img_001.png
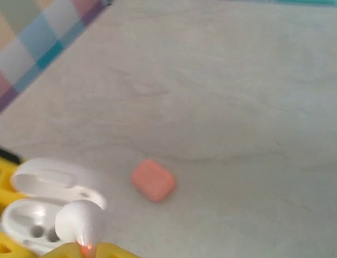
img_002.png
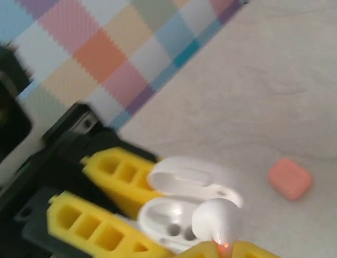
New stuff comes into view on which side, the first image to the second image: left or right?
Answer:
left
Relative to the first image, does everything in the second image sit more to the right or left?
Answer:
right
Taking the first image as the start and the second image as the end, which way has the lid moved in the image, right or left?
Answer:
right
